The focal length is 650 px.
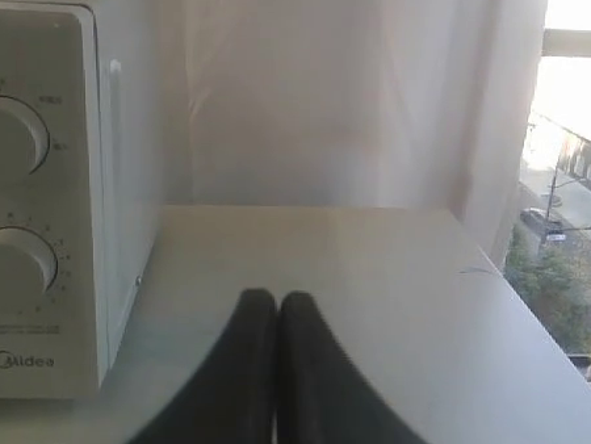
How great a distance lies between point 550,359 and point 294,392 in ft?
1.51

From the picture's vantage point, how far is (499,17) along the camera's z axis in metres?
0.67

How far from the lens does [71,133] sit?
0.33 meters

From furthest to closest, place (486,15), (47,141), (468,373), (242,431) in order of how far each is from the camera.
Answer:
(486,15)
(468,373)
(47,141)
(242,431)

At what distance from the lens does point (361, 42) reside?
2.245ft

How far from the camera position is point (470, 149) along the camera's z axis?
0.74 meters

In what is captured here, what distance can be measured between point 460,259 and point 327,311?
6.76 inches

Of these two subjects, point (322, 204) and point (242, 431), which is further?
point (322, 204)

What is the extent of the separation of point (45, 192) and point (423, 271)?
38.3 cm

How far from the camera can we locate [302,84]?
70.3 centimetres

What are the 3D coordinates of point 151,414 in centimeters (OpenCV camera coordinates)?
(-9.3, 12.4, 43.0)

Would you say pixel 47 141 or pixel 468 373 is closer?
pixel 47 141

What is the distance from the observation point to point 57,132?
32.8 cm

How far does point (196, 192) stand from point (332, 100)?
0.632 ft

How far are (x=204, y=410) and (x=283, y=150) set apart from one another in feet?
2.19

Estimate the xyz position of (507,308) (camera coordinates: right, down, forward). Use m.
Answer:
(0.179, 0.072, 0.565)

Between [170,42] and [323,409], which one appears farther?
[170,42]

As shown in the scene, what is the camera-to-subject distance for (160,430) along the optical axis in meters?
0.07

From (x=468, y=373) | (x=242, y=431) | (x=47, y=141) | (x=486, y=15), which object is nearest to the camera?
(x=242, y=431)

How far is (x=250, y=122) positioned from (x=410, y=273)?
0.813ft

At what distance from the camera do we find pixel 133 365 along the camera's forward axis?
476 mm

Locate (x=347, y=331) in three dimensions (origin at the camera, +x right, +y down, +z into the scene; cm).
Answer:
(4.1, 8.6, 52.1)

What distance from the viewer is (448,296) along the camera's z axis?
1.898 feet
